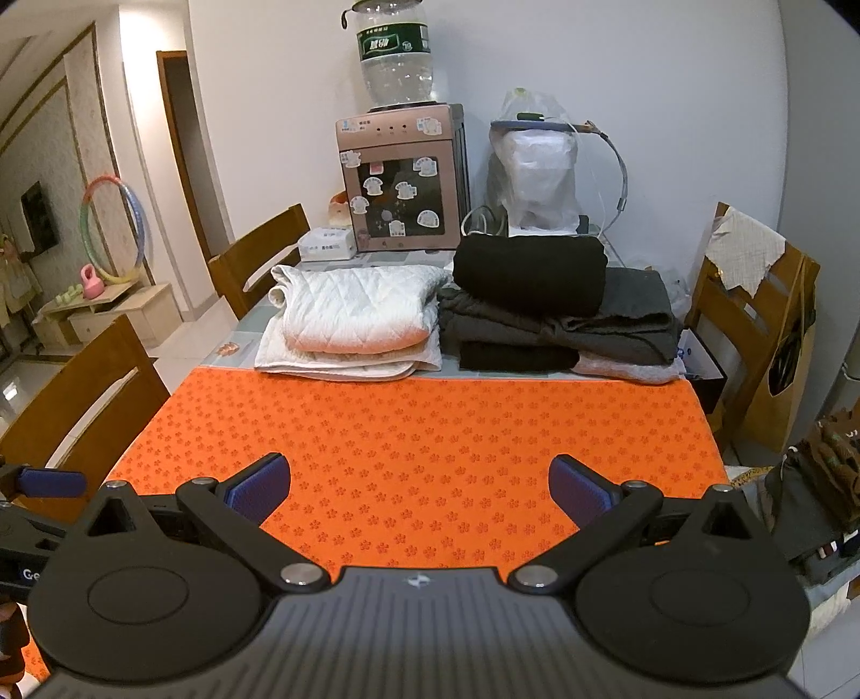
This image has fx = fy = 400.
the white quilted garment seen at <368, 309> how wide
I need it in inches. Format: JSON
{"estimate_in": 8.6}
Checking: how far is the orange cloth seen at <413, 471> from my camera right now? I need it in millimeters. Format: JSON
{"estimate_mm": 434}
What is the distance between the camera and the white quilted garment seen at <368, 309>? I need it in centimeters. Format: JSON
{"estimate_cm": 53.5}
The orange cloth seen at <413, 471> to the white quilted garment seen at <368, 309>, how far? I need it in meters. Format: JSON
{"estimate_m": 0.226}
